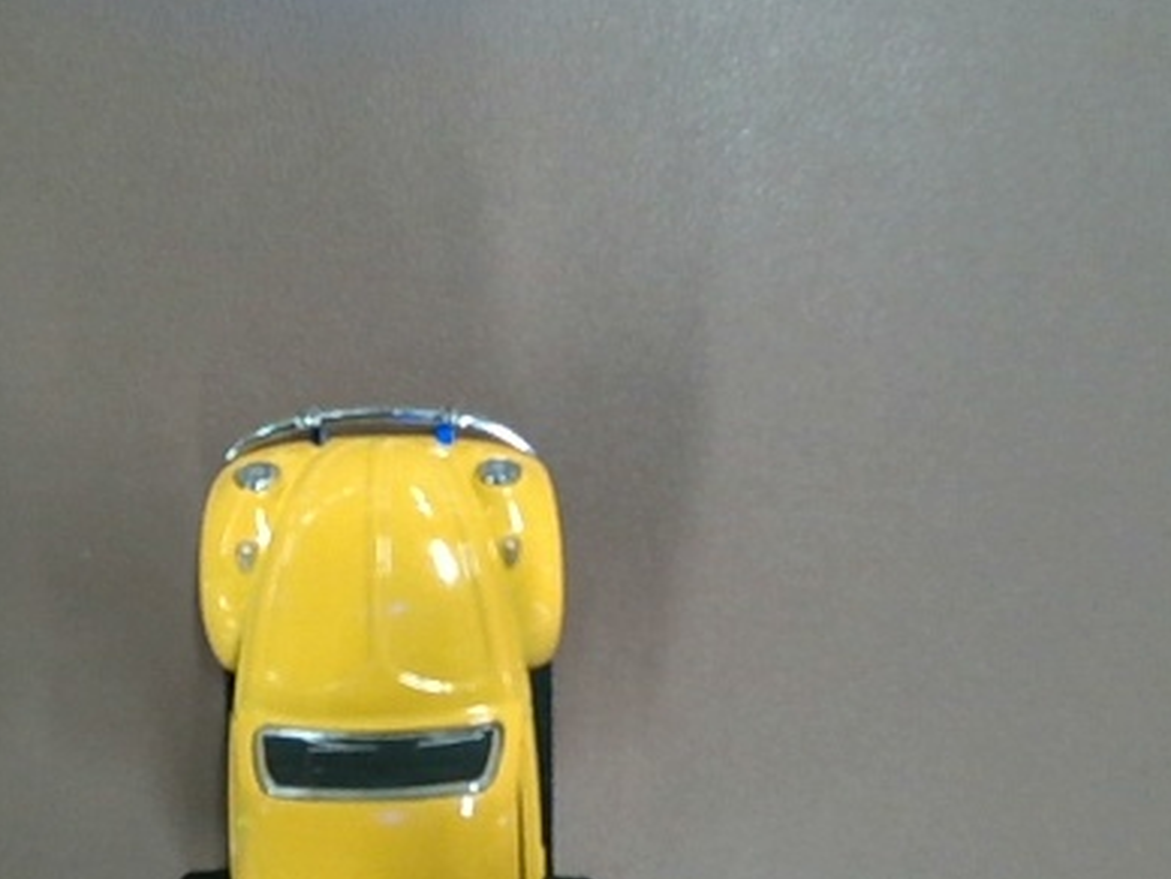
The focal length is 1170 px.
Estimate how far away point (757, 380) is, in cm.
16.3
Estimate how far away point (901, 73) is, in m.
0.158
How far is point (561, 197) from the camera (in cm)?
15.9
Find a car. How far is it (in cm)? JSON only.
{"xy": [380, 790], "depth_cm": 13.4}
